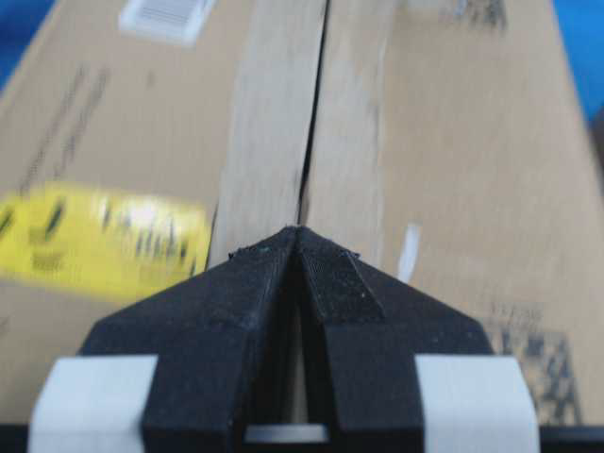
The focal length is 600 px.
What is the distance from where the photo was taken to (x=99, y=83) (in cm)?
19.3

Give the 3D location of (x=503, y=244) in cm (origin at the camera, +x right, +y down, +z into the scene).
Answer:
(6.5, 0.7, 18.3)

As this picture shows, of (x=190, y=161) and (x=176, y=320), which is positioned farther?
(x=190, y=161)

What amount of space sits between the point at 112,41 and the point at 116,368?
163mm

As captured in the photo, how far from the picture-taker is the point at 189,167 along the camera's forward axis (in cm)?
18.5

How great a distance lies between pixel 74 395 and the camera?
0.07m

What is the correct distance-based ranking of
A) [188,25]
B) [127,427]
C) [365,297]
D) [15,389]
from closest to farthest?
[127,427]
[365,297]
[15,389]
[188,25]

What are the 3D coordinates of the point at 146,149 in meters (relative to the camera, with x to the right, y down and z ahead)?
(-0.045, -0.023, 0.186)

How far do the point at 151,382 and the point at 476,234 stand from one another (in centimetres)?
13.7

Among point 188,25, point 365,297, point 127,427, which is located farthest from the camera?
point 188,25

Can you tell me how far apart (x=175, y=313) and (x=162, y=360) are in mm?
12

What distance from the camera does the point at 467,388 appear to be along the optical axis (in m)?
0.07

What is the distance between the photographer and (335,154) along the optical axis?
0.629ft

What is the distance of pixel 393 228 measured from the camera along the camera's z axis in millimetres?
182

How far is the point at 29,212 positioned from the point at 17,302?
2.7 centimetres

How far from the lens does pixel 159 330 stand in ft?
0.25

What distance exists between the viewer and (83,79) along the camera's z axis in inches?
7.59

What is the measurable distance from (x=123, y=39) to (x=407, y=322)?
0.17m

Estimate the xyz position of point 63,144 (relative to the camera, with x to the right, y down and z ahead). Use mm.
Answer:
(-67, -23, 176)

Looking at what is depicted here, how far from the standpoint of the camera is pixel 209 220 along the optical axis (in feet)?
0.58

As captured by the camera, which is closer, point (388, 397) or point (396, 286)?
point (388, 397)

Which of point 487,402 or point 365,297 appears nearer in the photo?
point 487,402
